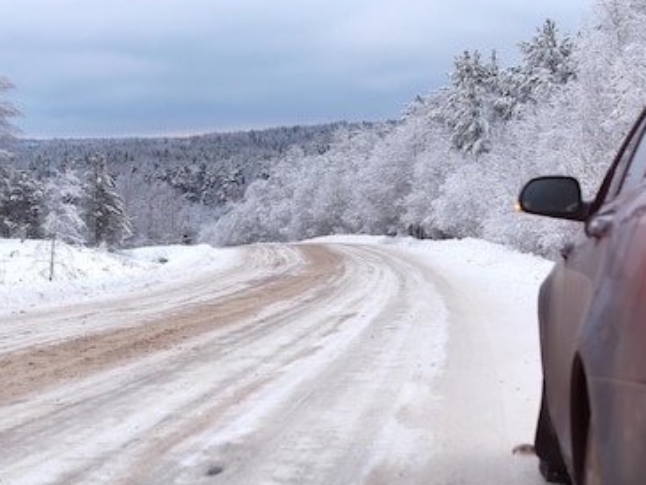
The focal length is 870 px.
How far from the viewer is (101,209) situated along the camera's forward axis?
69042 millimetres

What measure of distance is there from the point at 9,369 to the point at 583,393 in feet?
19.7

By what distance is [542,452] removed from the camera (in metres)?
4.28

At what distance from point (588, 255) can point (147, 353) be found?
245 inches

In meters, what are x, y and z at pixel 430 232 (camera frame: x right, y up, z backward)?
(6.99, 0.62, -57.31)

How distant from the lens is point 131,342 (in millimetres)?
9220

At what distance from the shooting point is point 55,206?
64651 mm

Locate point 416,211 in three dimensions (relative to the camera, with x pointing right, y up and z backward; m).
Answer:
(6.26, 2.06, -59.08)

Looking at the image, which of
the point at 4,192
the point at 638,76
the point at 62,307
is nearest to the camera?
the point at 62,307

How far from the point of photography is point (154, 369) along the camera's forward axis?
24.5 ft

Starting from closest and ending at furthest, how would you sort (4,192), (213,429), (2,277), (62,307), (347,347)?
1. (213,429)
2. (347,347)
3. (62,307)
4. (2,277)
5. (4,192)

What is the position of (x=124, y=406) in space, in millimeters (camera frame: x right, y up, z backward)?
(-1367, -1130, -5863)

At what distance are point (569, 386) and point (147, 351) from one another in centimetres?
636

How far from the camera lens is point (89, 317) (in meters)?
12.1

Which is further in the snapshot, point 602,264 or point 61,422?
point 61,422

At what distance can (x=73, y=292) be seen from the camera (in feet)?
53.7

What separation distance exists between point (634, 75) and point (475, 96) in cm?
3212

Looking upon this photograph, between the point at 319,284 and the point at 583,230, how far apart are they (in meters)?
15.6

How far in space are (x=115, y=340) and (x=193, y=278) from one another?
12.8m

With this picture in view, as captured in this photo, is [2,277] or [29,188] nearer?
[2,277]

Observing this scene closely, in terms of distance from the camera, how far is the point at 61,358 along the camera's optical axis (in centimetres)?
801

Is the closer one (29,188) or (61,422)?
(61,422)

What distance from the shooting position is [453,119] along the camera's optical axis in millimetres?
57080
